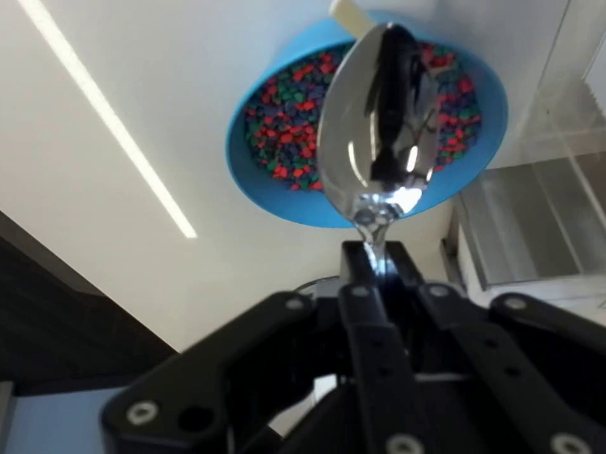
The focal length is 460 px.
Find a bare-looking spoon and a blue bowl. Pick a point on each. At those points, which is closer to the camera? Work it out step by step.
Bare-looking spoon: at (377, 147), depth ≈ 14.9 cm
Blue bowl: at (305, 207), depth ≈ 35.5 cm
Comparison: 14.9 < 35.5
Closer to the camera: bare-looking spoon
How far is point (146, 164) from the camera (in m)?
0.395
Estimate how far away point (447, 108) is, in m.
0.293
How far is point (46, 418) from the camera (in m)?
3.766
